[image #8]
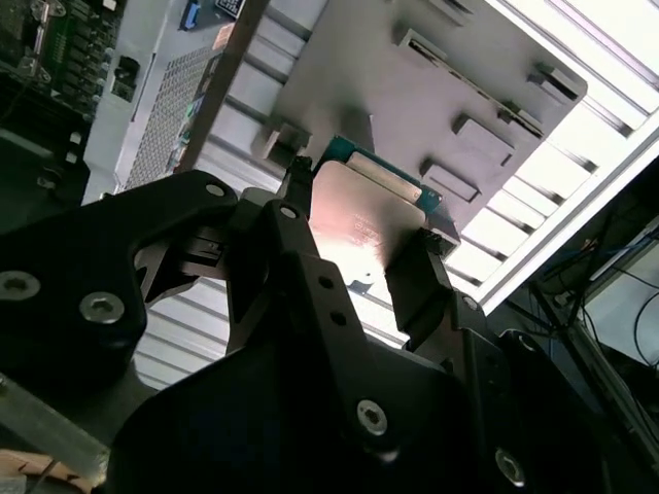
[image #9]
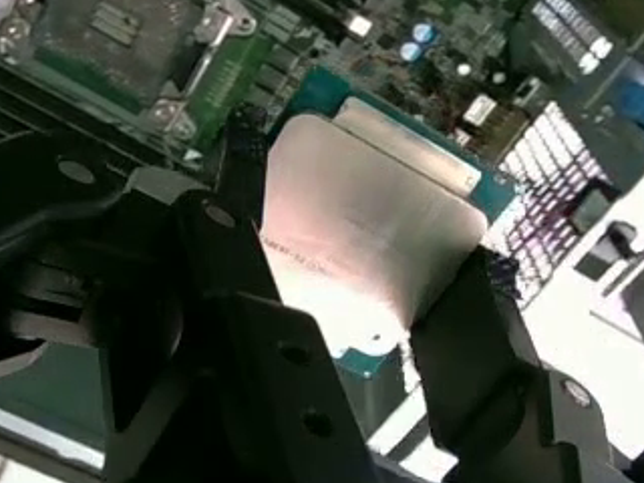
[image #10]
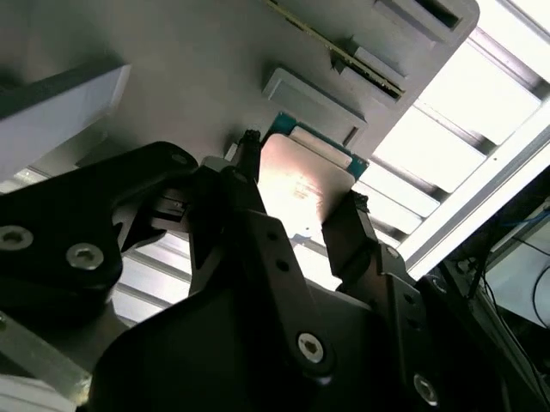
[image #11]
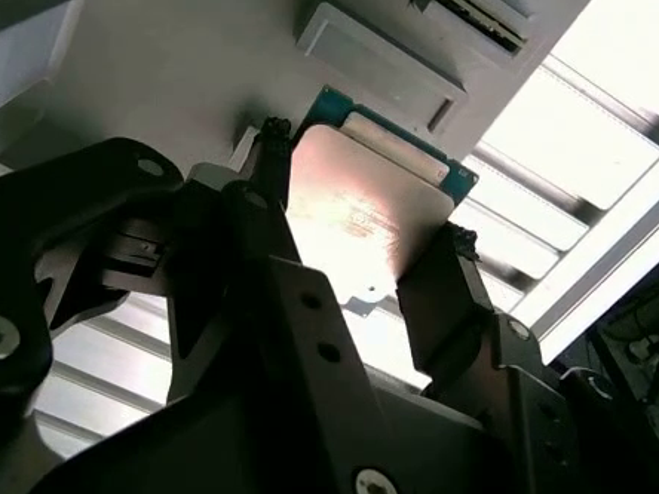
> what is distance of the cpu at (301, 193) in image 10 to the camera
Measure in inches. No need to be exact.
Around 6 inches.
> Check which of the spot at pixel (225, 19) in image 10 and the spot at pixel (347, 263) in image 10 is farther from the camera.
The spot at pixel (225, 19) in image 10.
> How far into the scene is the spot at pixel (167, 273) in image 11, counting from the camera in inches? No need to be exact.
Around 4 inches.
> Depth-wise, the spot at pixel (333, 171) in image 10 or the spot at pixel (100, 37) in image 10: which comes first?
The spot at pixel (333, 171) in image 10.
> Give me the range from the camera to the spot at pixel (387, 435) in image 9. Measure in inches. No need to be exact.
Around 11 inches.
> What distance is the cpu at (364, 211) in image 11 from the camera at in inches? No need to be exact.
Around 6 inches.
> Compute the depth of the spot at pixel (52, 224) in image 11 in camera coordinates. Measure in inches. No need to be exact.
Around 3 inches.
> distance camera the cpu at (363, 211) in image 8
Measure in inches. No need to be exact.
Around 6 inches.
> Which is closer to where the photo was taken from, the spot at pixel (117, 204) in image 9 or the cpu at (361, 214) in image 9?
The spot at pixel (117, 204) in image 9.
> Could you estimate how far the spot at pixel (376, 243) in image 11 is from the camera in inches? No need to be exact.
Around 6 inches.
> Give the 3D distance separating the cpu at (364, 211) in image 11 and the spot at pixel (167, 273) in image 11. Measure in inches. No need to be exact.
Around 2 inches.
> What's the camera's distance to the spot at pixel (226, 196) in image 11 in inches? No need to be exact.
Around 4 inches.
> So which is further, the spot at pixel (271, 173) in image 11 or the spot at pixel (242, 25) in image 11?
The spot at pixel (242, 25) in image 11.
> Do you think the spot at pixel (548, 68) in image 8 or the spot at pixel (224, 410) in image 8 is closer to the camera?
The spot at pixel (224, 410) in image 8.
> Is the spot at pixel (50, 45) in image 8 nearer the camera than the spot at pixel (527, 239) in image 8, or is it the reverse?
The spot at pixel (50, 45) in image 8.
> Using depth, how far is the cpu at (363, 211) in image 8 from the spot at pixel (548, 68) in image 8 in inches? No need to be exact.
Around 10 inches.
